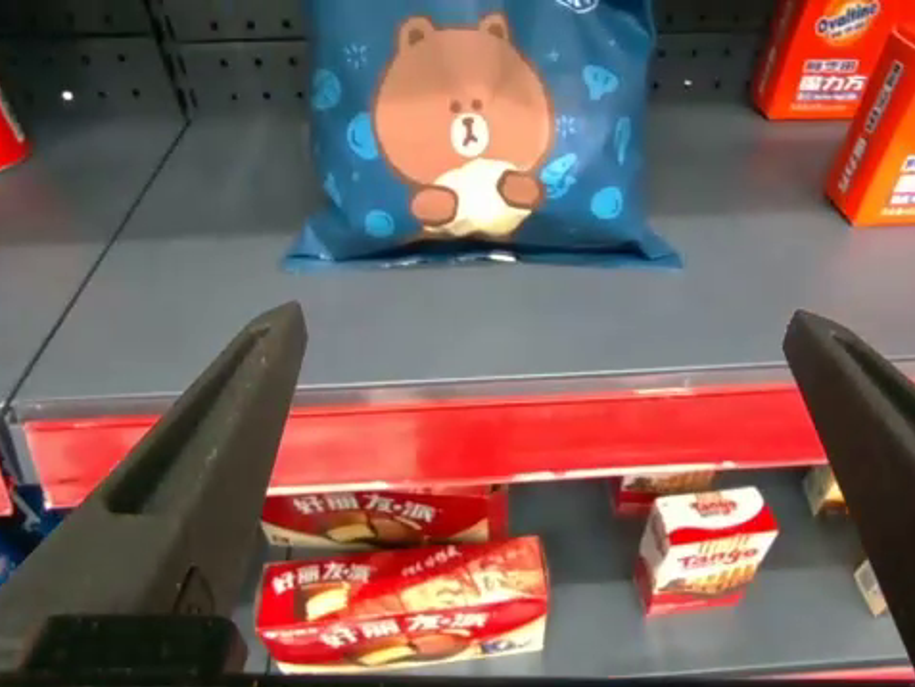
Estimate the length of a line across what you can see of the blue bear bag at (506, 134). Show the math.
True size ≈ 16.7 cm
Endpoints: (311, 134), (641, 134)
Size in the image = 641 - 311 = 330 px
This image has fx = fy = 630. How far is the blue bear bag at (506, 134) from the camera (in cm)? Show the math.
Depth = focal length * true size / size in the image = 630 * 16.7 / 330 = 31.9 cm
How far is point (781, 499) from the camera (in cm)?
70.6
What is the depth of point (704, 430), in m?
0.293
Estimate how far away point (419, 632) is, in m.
0.533
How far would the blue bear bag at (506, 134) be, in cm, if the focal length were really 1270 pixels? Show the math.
Depth = focal length * true size / size in the image = 1270 * 16.7 / 330 = 64.3 cm
